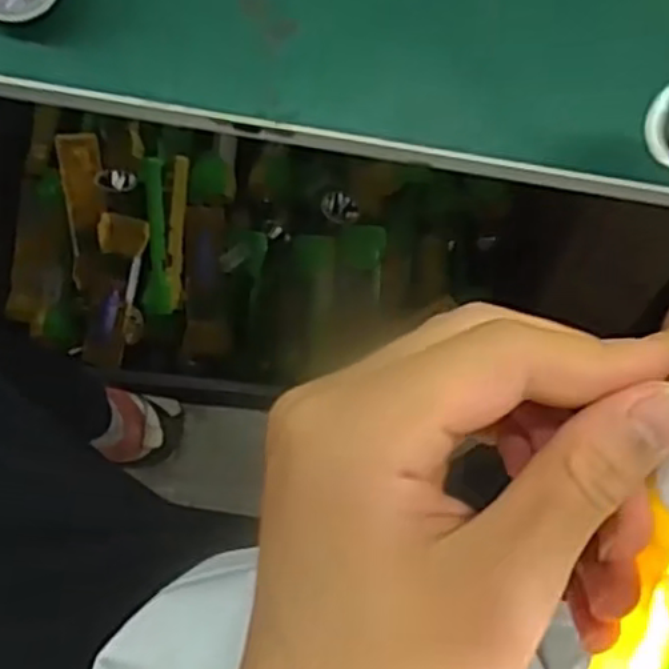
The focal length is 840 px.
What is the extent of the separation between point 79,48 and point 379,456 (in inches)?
7.38

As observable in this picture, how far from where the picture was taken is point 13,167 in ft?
3.358

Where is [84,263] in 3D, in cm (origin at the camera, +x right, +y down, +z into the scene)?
(-27.4, -7.7, 95.5)

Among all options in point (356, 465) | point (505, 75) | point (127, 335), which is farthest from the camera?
point (127, 335)

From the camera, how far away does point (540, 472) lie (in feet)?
0.556

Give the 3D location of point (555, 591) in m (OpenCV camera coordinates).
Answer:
(0.044, 0.051, 0.161)

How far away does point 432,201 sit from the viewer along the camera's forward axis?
3.249 ft

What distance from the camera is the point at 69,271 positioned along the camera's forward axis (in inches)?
38.04

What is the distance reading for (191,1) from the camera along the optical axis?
10.95 inches

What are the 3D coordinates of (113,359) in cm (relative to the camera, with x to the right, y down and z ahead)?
(-24.7, 2.9, 96.6)

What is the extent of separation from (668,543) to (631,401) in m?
0.041

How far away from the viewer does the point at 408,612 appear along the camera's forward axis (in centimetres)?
15.7

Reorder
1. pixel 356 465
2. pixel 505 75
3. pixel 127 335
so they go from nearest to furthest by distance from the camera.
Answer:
1. pixel 356 465
2. pixel 505 75
3. pixel 127 335

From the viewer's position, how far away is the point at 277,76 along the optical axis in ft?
0.906

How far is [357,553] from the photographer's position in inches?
6.26

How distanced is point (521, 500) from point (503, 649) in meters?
0.029

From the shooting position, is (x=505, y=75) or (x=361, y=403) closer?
(x=361, y=403)

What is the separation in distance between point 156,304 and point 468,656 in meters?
0.840

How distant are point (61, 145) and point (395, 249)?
0.386m

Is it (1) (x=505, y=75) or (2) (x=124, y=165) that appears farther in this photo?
(2) (x=124, y=165)

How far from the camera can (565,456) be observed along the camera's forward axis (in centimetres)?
16.7

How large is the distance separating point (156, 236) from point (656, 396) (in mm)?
833

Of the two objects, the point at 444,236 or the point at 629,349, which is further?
the point at 444,236
